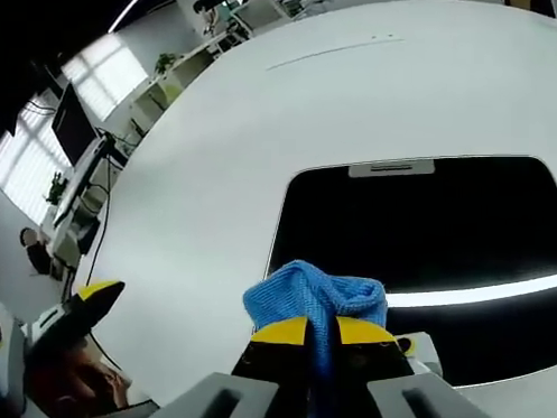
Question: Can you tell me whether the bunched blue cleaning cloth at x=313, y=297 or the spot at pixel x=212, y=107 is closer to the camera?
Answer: bunched blue cleaning cloth at x=313, y=297

